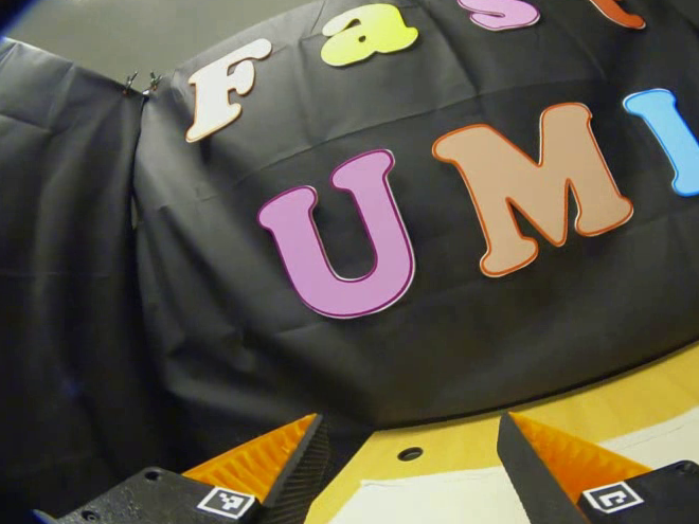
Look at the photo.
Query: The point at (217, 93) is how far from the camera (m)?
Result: ~0.704 meters
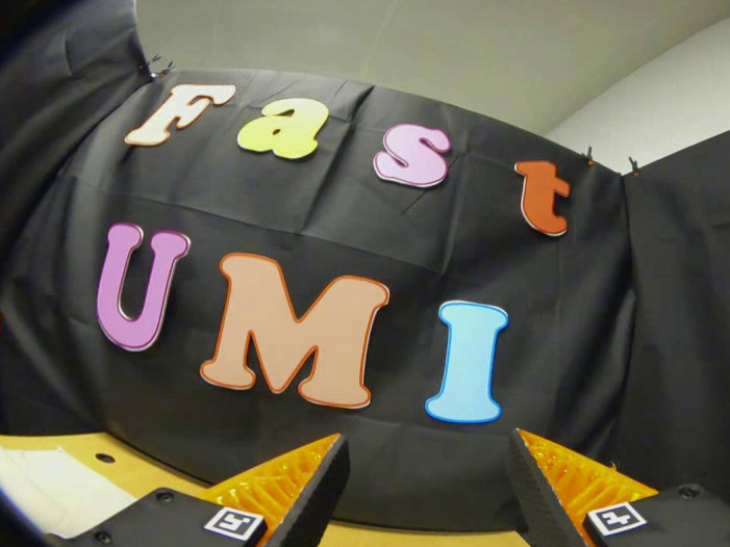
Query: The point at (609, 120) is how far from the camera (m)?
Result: ~1.501 meters
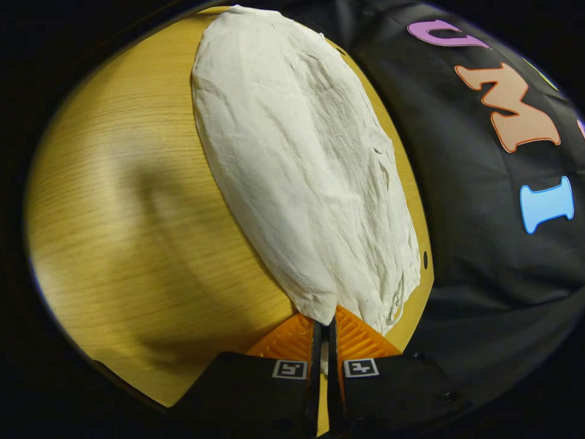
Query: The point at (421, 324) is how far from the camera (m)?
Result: ~0.530 meters
